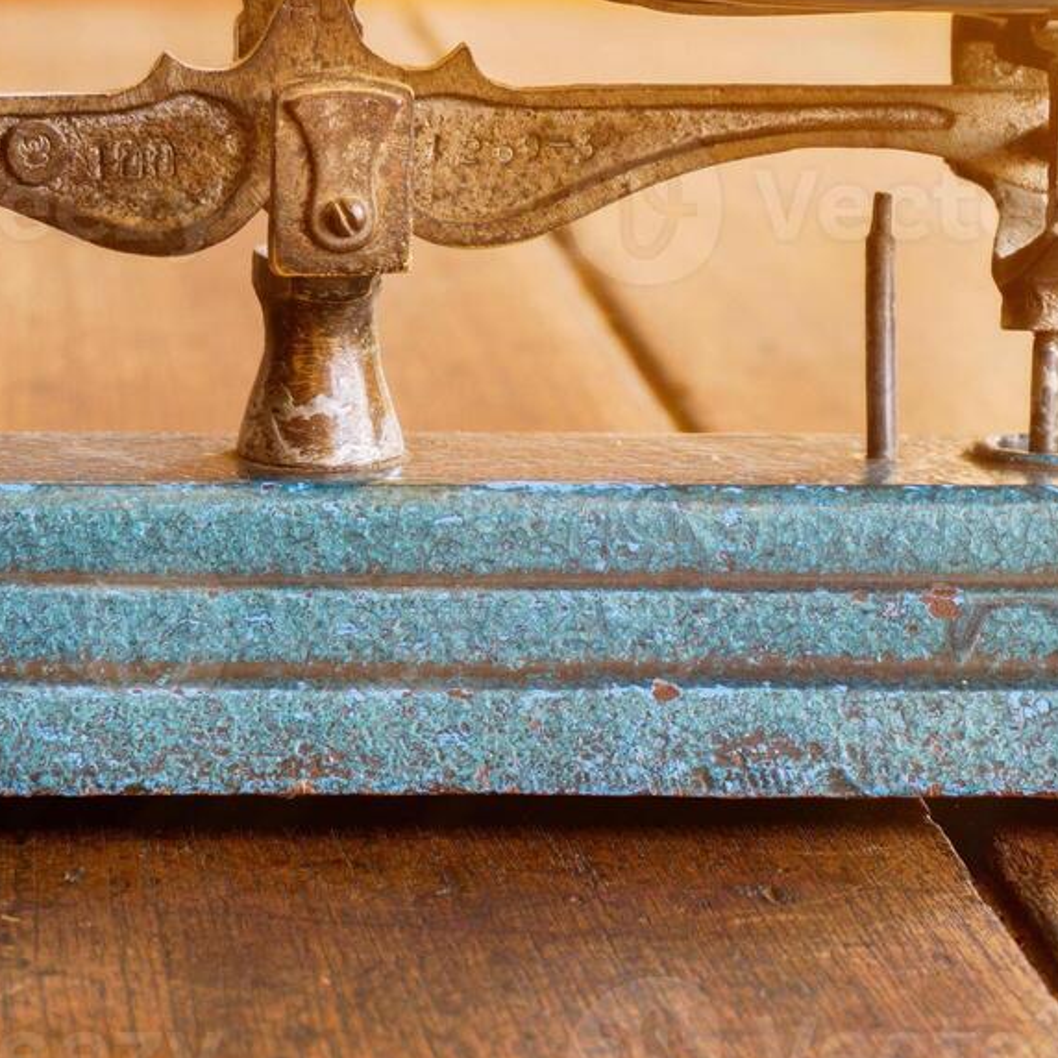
### How long would the vertical metal pin located at [881, 328] be if I held it up to a ruler in millimeters? No need to be exact.
46 millimeters

### Can you tell how far the flat metal top plate located at [211, 459] is from the camera in millimeters? No need to be exact.
721 millimeters

### What width must the gripper clear to close on the vertical metal pin located at [881, 328] in millimeters? No need to be exact.
5 millimeters

